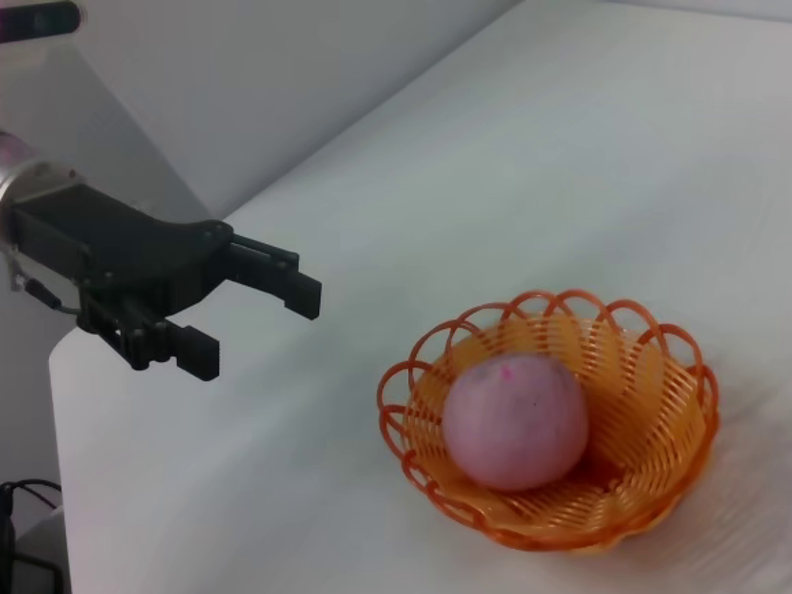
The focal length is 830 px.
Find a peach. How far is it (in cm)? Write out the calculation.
Location: (517, 421)
Edges: (515, 353), (515, 491)
Size in pixels = 491 - 353 = 138 px
Actual size ≈ 6.1 cm
Depth = focal length · actual size / size in pixels = 830 · 6.1 / 138 = 36.7 cm
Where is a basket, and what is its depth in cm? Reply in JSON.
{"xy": [661, 439], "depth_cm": 35.1}
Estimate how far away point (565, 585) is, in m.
0.338
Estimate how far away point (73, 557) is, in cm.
52.9
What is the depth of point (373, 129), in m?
0.811
